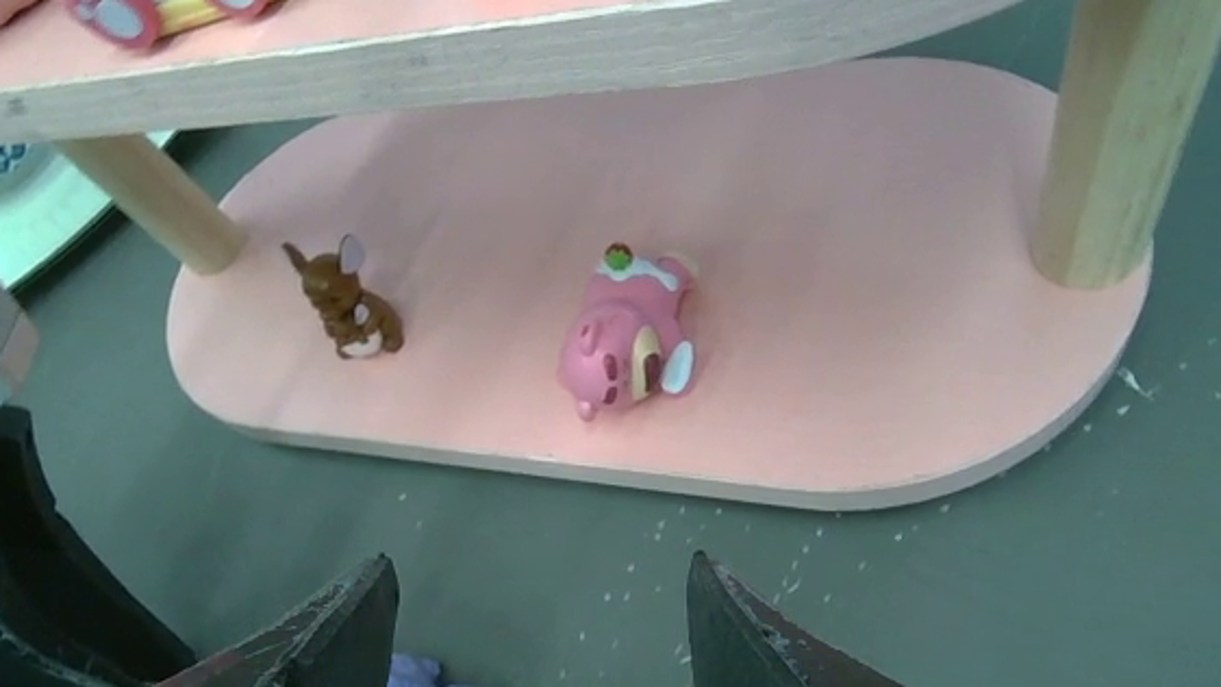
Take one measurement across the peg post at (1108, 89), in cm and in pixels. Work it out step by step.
Actual span ≈ 3.2 cm
Opposite edges: (1063, 73), (1193, 120)
Apparent span = sqrt((1193 - 1063)^2 + (120 - 73)^2) = 138 px
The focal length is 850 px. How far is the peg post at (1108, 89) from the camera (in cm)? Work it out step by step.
Distance = focal length * actual span / apparent span = 850 * 3.2 / 138 = 19.7 cm
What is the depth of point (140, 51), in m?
0.167
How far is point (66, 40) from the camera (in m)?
0.180
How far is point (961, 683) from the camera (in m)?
0.243
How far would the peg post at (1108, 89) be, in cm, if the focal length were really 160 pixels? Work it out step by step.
Distance = focal length * actual span / apparent span = 160 * 3.2 / 138 = 3.7 cm
